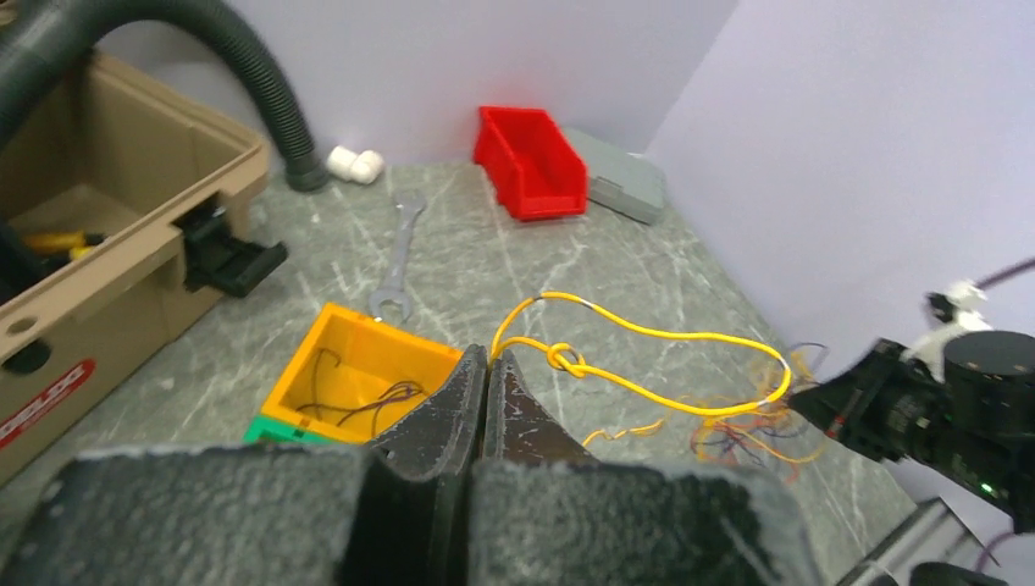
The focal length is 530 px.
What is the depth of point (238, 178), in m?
0.406
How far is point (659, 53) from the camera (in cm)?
82.7
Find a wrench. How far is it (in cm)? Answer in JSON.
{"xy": [389, 293], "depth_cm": 60.0}
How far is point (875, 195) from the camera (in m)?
0.697
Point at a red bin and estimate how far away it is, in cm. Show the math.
Position in the image: (537, 171)
Edge pixels: (477, 163), (584, 163)
Size in the image = 584 − 477 = 107 px
Actual size ≈ 16.1 cm
Distance from the camera = focal length × actual size ÷ size in the image = 530 × 16.1 ÷ 107 = 79.7 cm
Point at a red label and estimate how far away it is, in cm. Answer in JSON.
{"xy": [62, 387], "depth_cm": 37.1}
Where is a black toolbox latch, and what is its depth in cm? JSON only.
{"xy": [231, 263], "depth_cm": 41.0}
